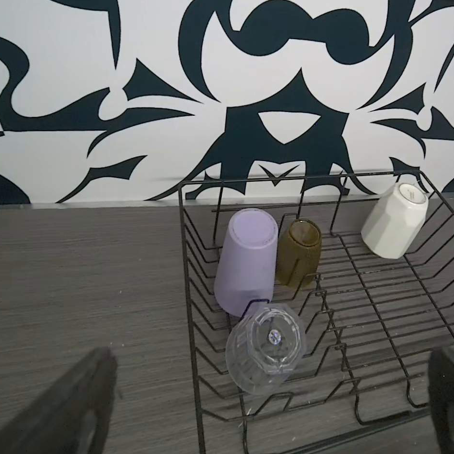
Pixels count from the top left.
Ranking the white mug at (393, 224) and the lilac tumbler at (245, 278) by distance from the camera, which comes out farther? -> The white mug.
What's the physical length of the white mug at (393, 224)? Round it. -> About 5 inches.
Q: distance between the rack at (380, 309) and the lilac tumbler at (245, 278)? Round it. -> About 10 inches.
